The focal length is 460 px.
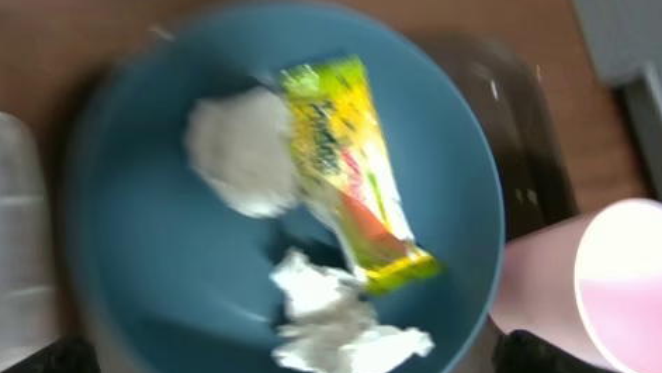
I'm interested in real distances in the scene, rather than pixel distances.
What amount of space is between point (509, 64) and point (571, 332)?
0.621ft

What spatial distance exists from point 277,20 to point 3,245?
0.175 metres

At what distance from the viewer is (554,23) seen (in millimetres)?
348

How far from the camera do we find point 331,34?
0.803ft

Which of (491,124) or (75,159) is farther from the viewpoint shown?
(491,124)

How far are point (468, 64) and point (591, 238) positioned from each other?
5.92 inches

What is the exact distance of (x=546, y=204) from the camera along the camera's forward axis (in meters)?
0.302

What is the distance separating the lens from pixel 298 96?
0.248 meters

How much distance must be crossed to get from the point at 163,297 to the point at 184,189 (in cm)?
5.7

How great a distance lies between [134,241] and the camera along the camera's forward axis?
8.46 inches

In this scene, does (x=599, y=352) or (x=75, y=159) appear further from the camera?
(x=75, y=159)

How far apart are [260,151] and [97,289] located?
0.303ft

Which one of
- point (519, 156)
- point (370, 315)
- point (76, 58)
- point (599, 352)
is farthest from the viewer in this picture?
point (519, 156)

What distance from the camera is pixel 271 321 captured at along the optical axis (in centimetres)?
23.6

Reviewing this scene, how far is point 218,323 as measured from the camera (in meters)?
0.226

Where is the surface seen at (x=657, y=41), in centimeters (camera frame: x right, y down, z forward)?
(20.4, -9.1, 30.4)

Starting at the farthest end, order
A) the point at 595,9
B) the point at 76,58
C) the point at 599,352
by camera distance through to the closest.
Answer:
1. the point at 595,9
2. the point at 76,58
3. the point at 599,352

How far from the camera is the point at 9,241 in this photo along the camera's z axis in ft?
0.683

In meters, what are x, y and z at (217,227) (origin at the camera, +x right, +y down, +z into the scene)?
(-0.061, 0.022, 0.239)

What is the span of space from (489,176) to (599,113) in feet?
0.512

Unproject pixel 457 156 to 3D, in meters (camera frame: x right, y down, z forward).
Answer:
(0.067, -0.016, 0.249)

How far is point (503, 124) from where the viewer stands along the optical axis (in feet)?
1.011

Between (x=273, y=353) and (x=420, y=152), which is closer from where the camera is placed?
(x=273, y=353)
